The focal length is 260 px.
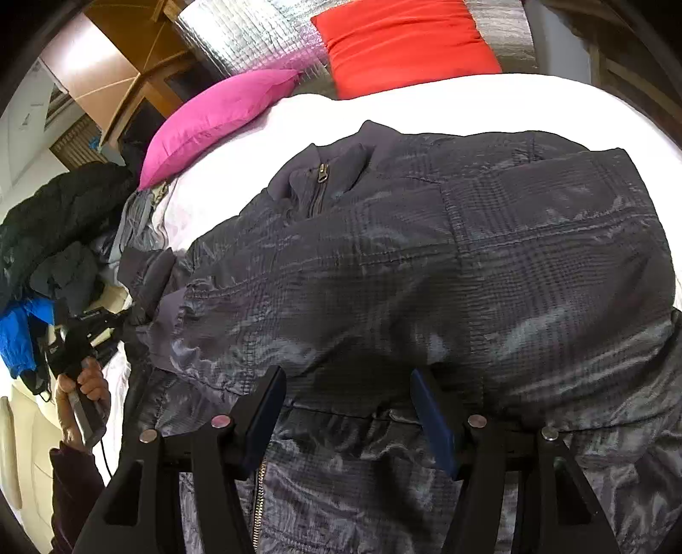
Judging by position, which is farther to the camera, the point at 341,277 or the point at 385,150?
the point at 385,150

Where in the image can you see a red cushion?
[405,43]

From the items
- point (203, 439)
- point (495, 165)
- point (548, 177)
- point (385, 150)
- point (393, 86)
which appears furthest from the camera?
point (393, 86)

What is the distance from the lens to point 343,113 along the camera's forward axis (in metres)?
0.34

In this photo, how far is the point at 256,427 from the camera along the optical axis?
75mm

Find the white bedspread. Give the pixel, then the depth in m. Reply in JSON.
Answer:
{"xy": [469, 102], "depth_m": 0.233}

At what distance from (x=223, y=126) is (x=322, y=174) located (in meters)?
0.29

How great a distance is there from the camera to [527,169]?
0.11 metres

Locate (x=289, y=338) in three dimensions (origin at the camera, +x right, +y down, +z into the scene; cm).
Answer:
(-2.9, 2.0, 13.3)

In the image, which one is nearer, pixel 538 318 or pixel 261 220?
pixel 538 318

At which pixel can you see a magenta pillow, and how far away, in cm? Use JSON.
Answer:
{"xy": [212, 123], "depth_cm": 31.7}

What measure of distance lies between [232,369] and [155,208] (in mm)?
575

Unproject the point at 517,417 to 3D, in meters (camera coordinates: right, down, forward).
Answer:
(0.068, 0.047, 0.079)

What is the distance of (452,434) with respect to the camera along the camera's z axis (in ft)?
0.22

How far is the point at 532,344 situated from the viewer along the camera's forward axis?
0.257 feet

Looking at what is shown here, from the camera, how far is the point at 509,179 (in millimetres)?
112

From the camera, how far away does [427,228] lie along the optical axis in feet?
0.41

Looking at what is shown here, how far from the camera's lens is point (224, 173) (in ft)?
1.26

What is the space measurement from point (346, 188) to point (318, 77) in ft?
2.23

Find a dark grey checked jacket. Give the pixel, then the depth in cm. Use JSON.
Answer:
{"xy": [426, 265], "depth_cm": 11.6}

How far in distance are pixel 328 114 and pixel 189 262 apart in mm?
308
